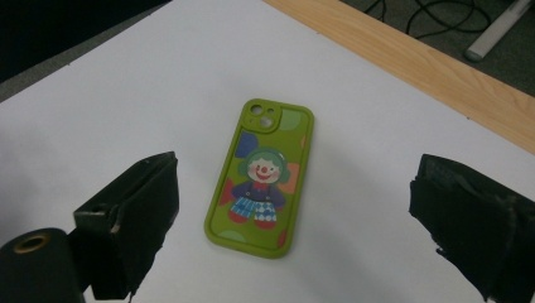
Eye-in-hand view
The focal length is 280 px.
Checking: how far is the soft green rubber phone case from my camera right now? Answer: ~23.2 centimetres
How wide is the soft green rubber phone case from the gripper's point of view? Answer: ~7.3 centimetres
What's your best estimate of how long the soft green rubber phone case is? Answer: ~14.8 centimetres
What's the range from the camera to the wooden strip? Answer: ~31.8 centimetres
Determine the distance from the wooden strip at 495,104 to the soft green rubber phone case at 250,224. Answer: ~31.6 centimetres
